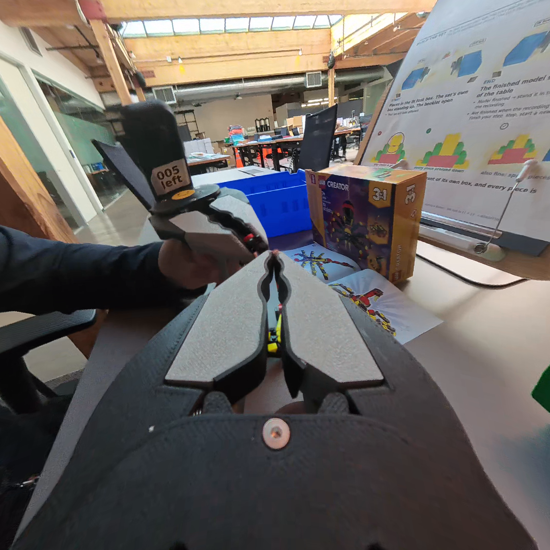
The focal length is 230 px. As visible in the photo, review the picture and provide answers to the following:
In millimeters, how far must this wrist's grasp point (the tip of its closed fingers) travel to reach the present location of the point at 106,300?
306

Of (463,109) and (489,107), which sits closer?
(489,107)

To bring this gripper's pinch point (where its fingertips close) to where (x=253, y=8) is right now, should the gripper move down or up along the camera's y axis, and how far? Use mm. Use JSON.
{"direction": "up", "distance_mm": 4655}

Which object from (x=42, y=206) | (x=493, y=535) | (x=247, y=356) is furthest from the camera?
(x=42, y=206)

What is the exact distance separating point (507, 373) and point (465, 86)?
13.16 inches

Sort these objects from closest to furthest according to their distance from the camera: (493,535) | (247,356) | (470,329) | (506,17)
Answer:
(493,535) < (247,356) < (470,329) < (506,17)

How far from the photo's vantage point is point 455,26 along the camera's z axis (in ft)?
1.018

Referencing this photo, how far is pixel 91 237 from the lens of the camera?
11.342ft

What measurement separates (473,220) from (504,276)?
0.346ft

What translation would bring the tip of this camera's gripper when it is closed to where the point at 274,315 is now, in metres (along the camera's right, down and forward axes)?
(0.000, 0.067, 0.149)

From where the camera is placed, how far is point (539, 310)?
0.831 ft

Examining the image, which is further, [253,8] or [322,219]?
[253,8]

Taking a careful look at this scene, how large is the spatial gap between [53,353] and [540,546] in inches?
77.70

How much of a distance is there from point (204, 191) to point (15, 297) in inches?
11.86

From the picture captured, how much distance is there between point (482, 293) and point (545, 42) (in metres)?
0.262

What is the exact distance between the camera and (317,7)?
4.228 metres

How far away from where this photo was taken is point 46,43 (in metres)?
4.534

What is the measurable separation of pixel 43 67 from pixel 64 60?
134.5 centimetres

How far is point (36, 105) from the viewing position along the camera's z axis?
12.442 feet

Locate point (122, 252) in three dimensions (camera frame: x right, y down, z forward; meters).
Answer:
(-0.213, -0.031, 0.322)

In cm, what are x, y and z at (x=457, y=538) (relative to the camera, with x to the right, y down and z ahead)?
(3.0, 4.3, 3.7)

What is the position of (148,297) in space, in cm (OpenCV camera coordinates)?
(-18.1, 3.3, 33.0)

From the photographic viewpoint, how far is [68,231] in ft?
3.240

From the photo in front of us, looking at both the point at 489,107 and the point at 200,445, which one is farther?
the point at 489,107

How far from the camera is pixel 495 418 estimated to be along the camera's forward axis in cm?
17.2

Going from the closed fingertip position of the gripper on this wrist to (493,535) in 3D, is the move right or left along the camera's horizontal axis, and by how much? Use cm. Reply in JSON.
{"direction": "right", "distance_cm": 3.7}

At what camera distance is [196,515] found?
39 millimetres
